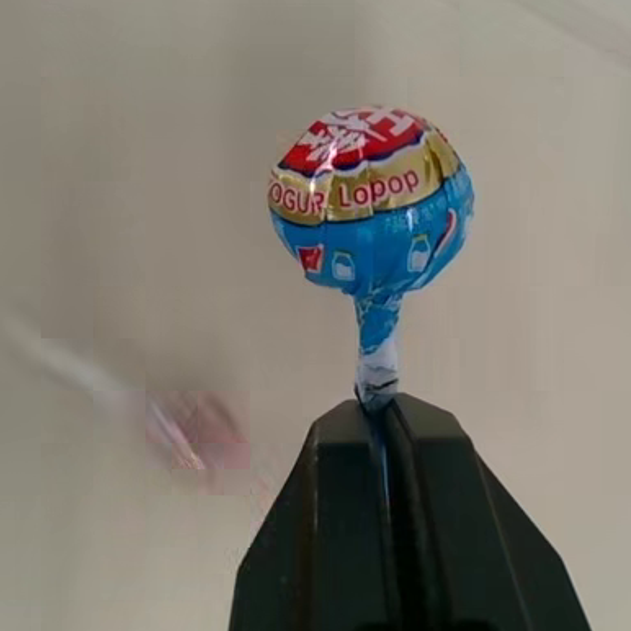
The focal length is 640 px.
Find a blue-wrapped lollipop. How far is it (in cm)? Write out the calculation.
Pixel: (368, 200)
Endpoints: (311, 282), (473, 203)
Apparent size = sqrt((473 - 311)^2 + (282 - 203)^2) = 180 px
Actual size ≈ 2.7 cm
Depth = focal length * actual size / apparent size = 640 * 2.7 / 180 = 9.6 cm
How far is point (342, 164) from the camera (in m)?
0.09
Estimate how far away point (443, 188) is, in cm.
9.2
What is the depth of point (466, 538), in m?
0.07
